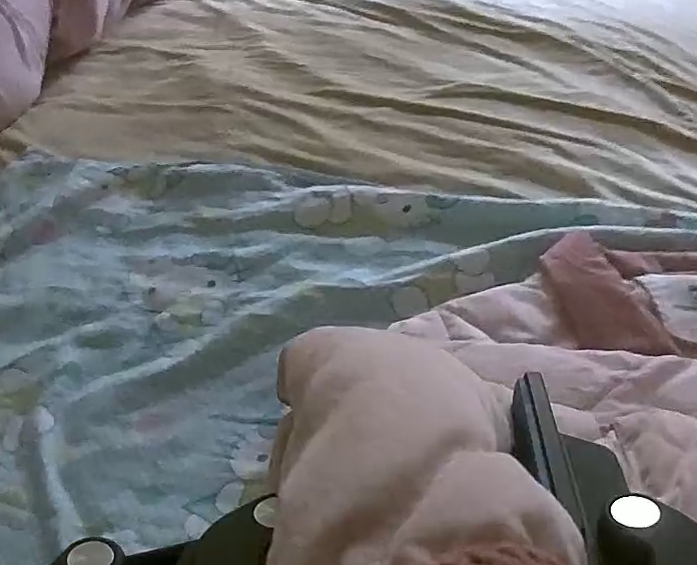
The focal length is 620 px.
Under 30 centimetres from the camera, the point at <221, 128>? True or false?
False.
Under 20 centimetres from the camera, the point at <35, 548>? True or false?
False.
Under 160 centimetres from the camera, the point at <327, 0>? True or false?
True.
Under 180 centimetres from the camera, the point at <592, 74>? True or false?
True.
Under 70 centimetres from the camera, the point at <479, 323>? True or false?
True.
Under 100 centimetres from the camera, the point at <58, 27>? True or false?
True.
